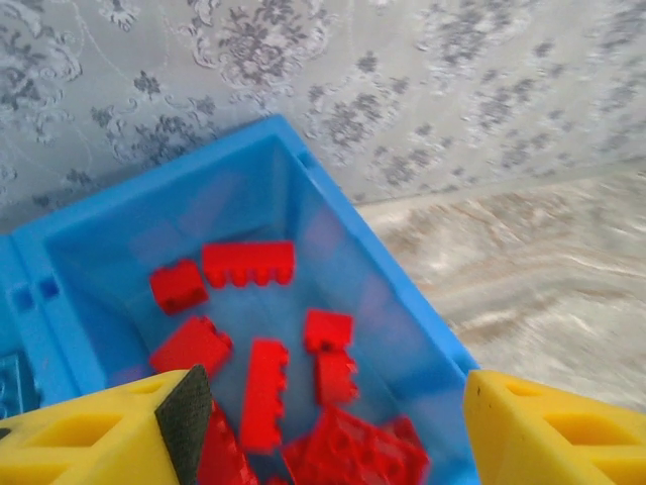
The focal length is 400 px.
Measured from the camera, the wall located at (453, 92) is 260mm away.
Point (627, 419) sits 65mm from the camera.
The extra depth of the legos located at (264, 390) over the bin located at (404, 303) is 44mm.
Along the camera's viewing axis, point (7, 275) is 178mm out.
